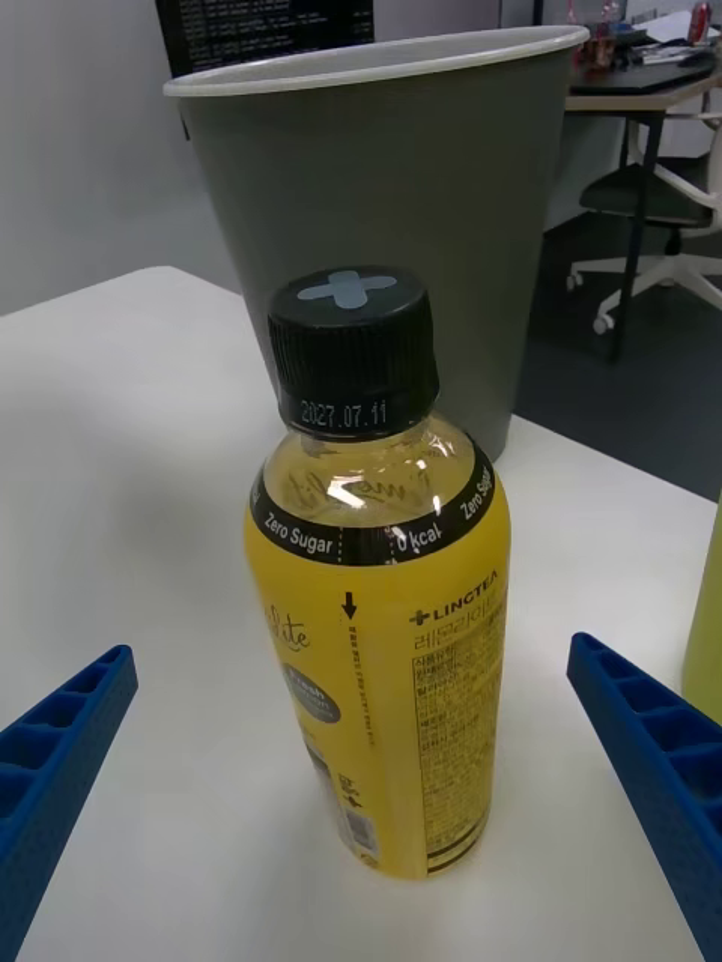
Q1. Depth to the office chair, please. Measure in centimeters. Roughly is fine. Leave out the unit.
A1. 178

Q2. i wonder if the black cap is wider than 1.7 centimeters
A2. yep

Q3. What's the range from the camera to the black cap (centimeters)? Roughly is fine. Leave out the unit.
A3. 10

